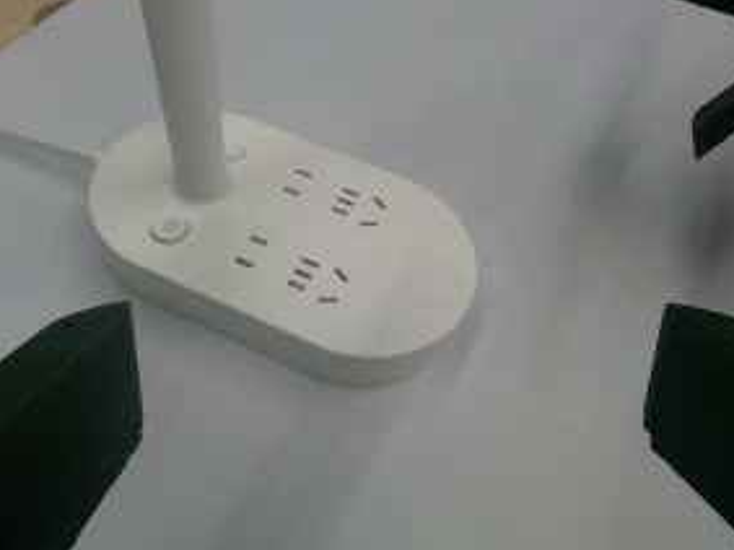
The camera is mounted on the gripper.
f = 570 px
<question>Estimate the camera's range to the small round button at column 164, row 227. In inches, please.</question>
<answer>9.3</answer>
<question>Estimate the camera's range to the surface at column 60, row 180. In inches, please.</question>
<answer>11.1</answer>
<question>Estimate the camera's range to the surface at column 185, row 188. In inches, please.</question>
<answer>9.5</answer>
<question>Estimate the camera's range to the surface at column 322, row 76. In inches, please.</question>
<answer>13.7</answer>
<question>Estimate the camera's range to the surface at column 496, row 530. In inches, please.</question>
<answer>8.6</answer>
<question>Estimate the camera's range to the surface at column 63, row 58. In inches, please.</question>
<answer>13.0</answer>
